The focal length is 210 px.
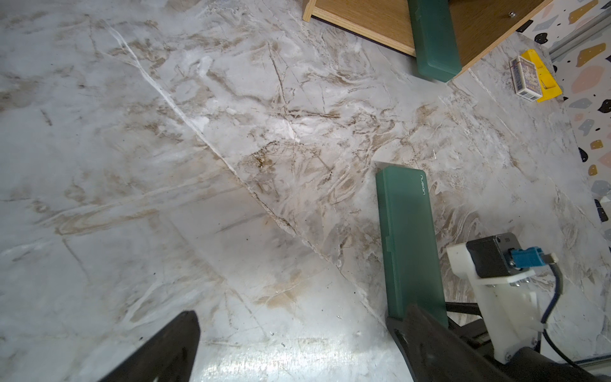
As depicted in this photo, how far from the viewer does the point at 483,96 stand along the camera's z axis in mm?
438

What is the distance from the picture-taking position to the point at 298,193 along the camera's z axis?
0.861 ft

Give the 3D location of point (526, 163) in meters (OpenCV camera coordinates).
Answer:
(0.455, -0.066, 0.434)

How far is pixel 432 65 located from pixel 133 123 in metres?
0.42

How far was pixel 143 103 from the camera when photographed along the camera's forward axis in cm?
22.8

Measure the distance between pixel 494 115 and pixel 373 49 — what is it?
292mm

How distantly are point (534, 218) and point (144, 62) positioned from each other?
0.66 metres

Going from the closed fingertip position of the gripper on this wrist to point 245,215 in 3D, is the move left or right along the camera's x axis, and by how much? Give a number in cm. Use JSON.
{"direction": "left", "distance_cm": 6.2}

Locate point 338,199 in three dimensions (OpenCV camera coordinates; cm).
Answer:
(4.7, 0.1, 27.8)

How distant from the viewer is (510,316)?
181 millimetres

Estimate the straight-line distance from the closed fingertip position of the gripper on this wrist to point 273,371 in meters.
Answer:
0.16

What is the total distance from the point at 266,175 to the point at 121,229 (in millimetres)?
147

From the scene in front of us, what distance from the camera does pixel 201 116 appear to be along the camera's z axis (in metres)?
0.24

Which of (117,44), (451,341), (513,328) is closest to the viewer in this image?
(451,341)

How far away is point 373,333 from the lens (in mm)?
254

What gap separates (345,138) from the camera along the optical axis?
0.30 metres

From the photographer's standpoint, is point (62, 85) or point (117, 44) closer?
point (62, 85)

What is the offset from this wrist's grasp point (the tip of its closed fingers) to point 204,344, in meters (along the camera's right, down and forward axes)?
(-0.091, 0.077, 0.105)

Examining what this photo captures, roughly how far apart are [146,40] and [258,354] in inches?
13.45

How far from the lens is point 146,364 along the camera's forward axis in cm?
6.5

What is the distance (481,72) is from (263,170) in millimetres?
520

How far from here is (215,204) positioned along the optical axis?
9.04 inches

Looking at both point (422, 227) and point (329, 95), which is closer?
point (422, 227)

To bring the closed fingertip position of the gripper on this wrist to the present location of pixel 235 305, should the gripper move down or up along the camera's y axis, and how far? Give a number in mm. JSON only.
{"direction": "down", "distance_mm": 50}

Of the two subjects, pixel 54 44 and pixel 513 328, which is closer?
pixel 513 328

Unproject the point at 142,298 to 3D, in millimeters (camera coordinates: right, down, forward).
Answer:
(-143, 84, 193)

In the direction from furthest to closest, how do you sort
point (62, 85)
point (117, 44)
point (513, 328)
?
point (117, 44) > point (62, 85) > point (513, 328)
